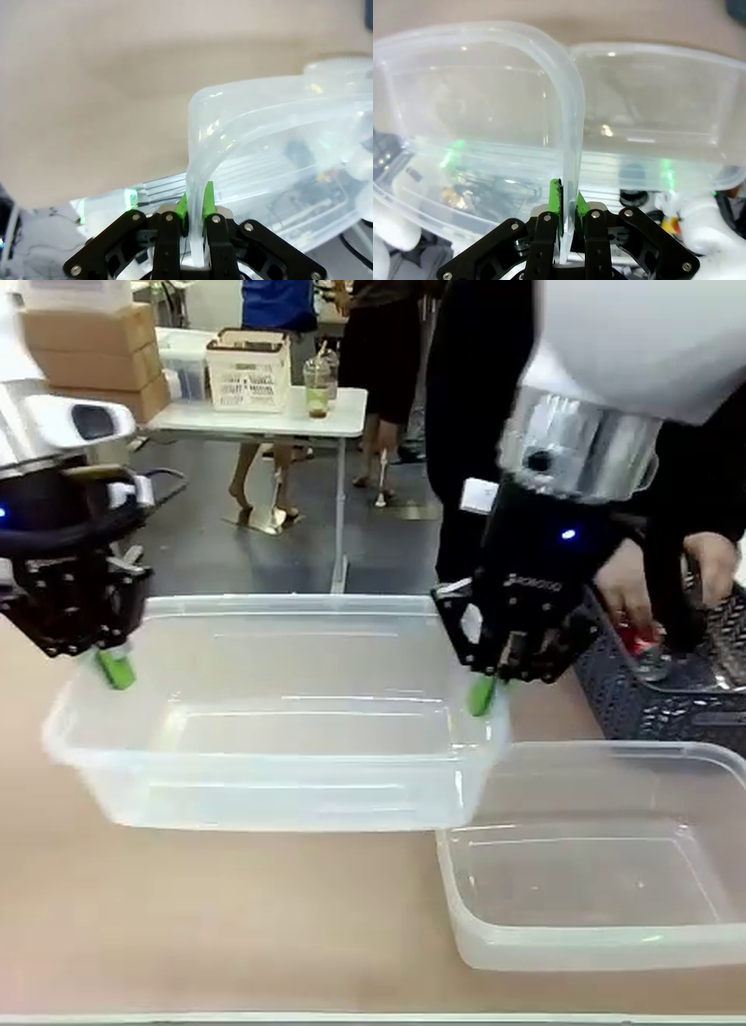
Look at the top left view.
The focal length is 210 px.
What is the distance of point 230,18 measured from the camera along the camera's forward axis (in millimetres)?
277

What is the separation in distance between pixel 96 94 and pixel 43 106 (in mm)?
91

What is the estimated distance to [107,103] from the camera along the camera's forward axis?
0.307 metres

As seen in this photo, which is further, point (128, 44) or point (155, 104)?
point (155, 104)

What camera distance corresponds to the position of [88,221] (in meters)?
0.480

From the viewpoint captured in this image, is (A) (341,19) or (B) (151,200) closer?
(A) (341,19)

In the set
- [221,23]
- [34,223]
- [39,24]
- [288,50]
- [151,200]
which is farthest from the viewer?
[34,223]

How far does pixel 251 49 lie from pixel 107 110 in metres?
0.253

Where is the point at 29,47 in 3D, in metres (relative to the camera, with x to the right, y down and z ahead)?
(-0.224, -0.136, 0.219)

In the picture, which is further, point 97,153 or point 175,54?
point 97,153

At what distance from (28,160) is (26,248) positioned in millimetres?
2402

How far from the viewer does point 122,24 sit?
247 mm

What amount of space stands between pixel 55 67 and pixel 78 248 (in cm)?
227.2

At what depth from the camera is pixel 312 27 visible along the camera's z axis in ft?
1.022

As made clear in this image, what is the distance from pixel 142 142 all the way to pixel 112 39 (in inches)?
7.01

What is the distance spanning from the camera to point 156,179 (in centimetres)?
42.3

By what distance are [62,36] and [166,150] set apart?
0.260 metres

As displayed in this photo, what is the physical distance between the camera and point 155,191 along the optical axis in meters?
0.637

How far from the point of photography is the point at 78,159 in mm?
346

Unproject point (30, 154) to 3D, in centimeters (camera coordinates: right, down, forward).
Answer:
(-28.6, 2.1, 31.2)

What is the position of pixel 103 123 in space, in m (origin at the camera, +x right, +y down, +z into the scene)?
(-0.133, -0.032, 0.324)

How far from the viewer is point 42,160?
325mm

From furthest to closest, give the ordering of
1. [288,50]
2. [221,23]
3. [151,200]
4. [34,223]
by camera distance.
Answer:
[34,223] > [151,200] > [288,50] > [221,23]
